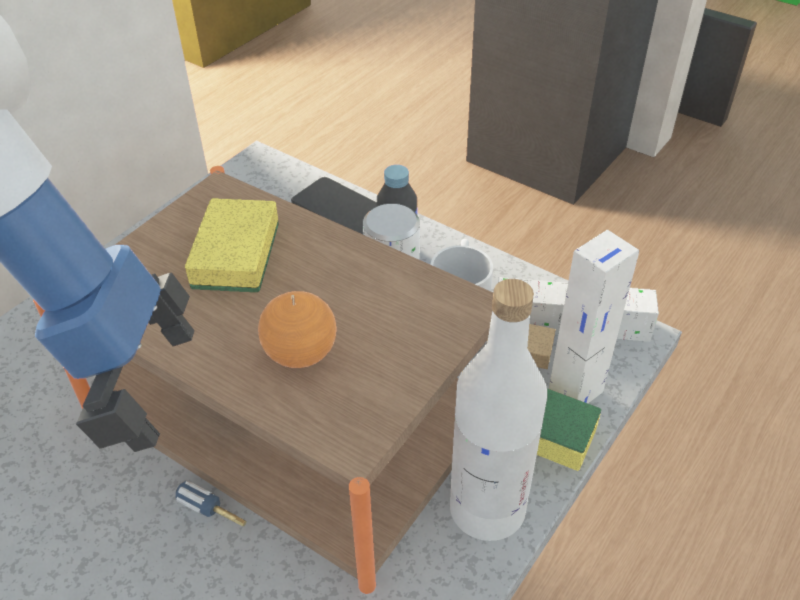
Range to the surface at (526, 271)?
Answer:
1083 mm.
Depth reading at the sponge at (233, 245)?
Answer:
820 mm.
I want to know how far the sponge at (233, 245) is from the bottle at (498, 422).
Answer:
318 mm.
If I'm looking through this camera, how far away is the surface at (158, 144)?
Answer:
1334 mm.
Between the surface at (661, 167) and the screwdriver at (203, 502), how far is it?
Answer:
1766 mm.
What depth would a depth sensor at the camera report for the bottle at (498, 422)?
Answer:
682 mm.
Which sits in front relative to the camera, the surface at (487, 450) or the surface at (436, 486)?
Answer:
The surface at (487, 450).
